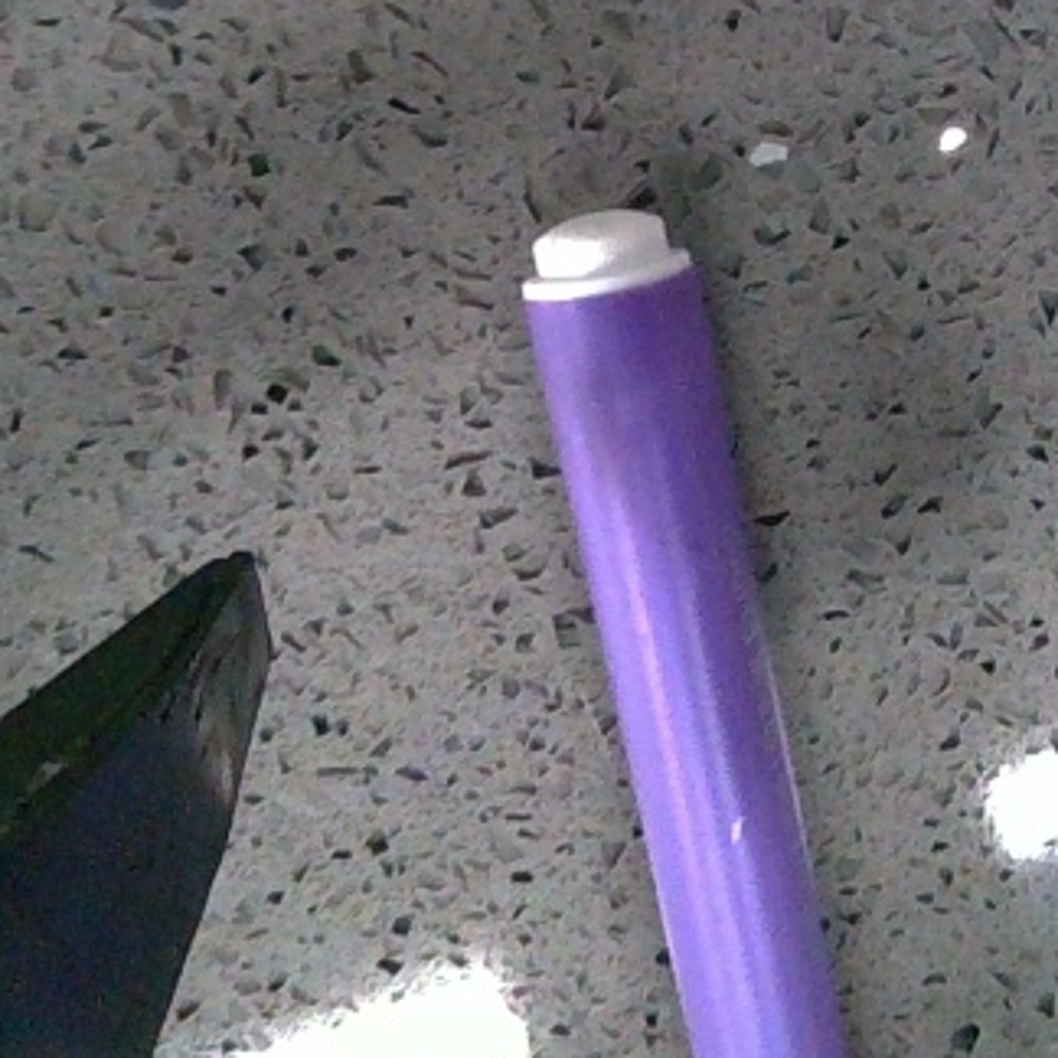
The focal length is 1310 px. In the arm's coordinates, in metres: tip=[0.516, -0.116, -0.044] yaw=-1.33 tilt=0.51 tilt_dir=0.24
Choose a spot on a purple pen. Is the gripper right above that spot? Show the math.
Purple pen: pixel (684, 648)
Where the gripper would land: (748, 569)
Error right in the picture ≈ -0.006 m
Error up in the picture ≈ -0.007 m
Picture right, in the arm's axes = (cos(yaw), sin(yaw)) = (cos(-1.33), sin(-1.33)) = (0.238, -0.971)
Picture up, in the arm's axes = (-sin(yaw), cos(yaw)) = (0.971, 0.238)
Move = error right × picture right + error up × picture up = -0.006 × (0.238, -0.971) + (-0.007) × (0.971, 0.238) = (-0.008, 0.004) m
Goal = tip + move = (0.516, -0.116) + (-0.008, 0.004) = (0.508, -0.112) m
Distance to move = √((-0.008)² + 0.004²) = 0.009 m
Lined up (within 0.02 m)? 0.009 < 0.02, so yes
